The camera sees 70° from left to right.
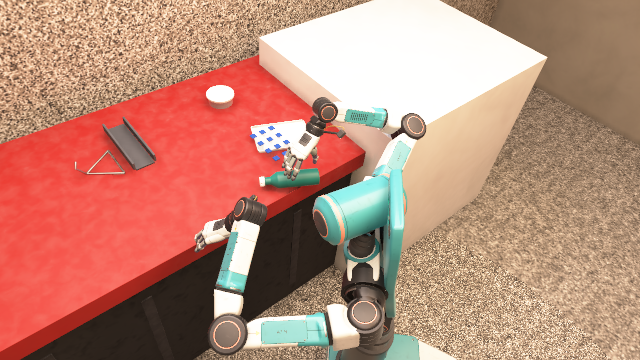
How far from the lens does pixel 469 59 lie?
208.4 centimetres

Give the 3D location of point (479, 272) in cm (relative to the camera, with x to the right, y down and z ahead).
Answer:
(86.7, 50.3, 249.4)

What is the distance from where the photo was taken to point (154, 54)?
6.557 ft

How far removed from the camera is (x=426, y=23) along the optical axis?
2287 millimetres

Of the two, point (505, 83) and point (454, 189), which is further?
point (454, 189)

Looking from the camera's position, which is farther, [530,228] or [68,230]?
[530,228]

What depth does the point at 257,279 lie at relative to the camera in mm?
1975

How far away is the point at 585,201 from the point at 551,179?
242 millimetres

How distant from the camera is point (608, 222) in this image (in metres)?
2.831

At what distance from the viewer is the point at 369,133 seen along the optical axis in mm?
1739

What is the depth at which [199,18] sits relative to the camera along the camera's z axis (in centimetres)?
203.6

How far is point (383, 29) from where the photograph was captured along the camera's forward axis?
2.207 meters

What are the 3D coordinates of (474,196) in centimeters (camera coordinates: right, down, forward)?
(95.4, 10.2, 283.3)

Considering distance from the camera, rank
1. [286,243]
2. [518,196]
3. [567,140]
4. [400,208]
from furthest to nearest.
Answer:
1. [567,140]
2. [518,196]
3. [286,243]
4. [400,208]

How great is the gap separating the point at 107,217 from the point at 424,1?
6.279 ft

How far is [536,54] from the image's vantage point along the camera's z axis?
2.168 meters

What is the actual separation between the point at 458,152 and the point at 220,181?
113.9 centimetres

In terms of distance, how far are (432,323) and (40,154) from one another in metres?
1.856

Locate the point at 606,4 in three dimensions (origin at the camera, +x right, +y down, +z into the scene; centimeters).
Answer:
(197.7, -121.1, 316.6)

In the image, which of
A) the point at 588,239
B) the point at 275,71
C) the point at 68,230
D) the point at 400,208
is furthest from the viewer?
the point at 588,239

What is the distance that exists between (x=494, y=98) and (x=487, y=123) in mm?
170

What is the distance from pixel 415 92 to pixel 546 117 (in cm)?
214.7

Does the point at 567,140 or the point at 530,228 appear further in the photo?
the point at 567,140
